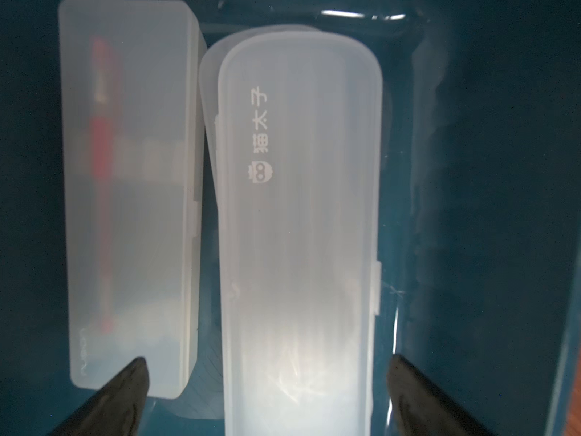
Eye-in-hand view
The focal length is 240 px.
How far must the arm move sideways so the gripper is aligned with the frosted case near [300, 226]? Right 0.015 metres
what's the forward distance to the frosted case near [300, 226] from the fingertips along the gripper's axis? ~0.048 metres
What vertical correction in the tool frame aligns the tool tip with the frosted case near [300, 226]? Up 0.030 metres
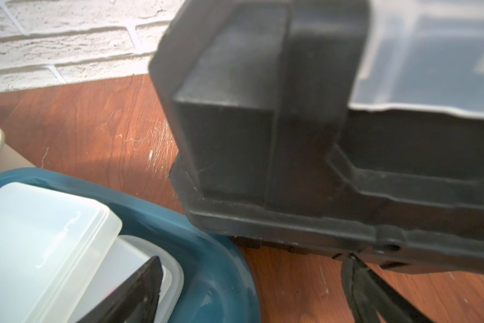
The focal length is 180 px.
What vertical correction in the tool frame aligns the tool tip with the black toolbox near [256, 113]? Up 0.076 metres
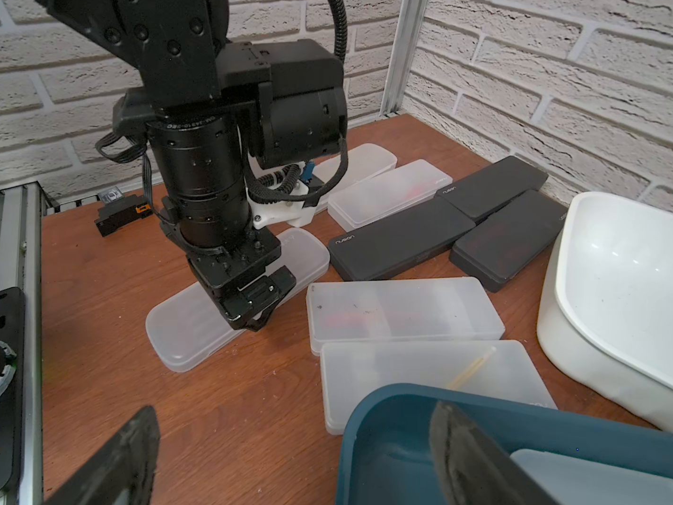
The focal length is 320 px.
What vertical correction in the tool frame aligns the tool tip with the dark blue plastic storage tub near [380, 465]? Down 0.173 metres
